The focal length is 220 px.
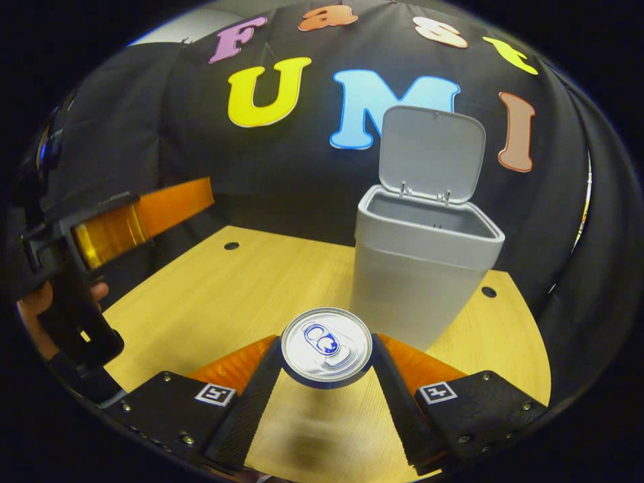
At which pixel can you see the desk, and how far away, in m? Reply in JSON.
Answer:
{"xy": [196, 302], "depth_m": 0.442}

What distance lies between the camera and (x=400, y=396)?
66 mm

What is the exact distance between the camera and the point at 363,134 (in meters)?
0.492

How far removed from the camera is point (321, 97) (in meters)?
0.482

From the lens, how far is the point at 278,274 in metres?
0.566

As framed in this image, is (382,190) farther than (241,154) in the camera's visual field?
No

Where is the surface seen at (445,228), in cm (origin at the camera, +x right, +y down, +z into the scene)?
(25.4, -3.3, 38.8)

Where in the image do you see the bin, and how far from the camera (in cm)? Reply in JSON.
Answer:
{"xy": [416, 282], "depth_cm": 26.7}

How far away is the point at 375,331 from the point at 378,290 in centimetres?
10.6

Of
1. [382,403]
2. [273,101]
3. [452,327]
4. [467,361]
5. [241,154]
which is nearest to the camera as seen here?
[382,403]

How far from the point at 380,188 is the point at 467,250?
0.796ft

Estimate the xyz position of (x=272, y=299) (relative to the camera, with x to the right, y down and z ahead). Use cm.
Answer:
(-11.7, 15.5, 47.6)

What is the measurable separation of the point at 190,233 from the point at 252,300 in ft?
1.578

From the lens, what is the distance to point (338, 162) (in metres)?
0.568

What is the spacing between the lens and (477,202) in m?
0.510

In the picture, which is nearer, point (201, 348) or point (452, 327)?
point (201, 348)

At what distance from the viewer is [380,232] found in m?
0.258

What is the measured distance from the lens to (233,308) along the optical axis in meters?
0.440

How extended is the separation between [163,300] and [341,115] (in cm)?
74.4

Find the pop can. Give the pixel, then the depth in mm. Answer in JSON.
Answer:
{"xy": [327, 347], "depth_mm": 119}
